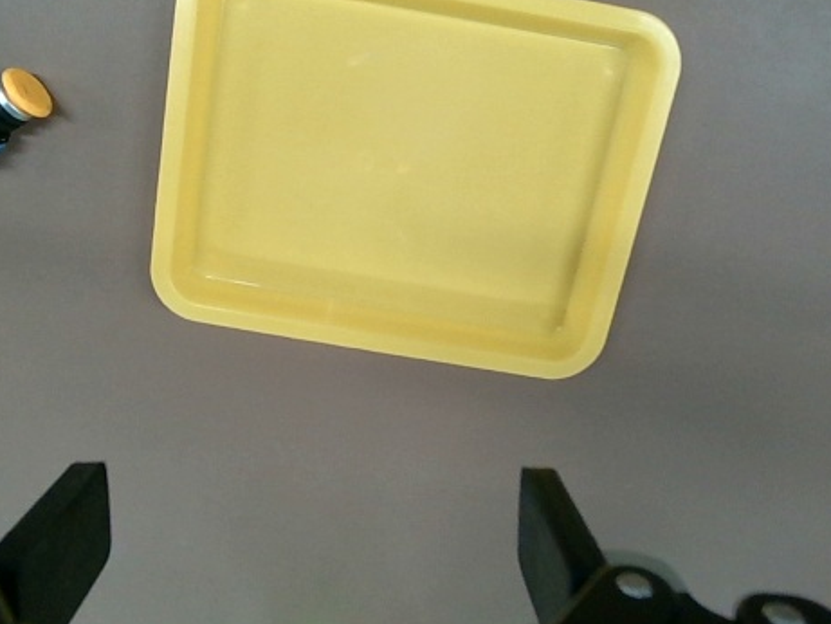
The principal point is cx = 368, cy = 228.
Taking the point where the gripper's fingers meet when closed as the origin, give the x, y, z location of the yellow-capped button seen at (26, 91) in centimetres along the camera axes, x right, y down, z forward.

[-22.4, -15.4, 31.1]

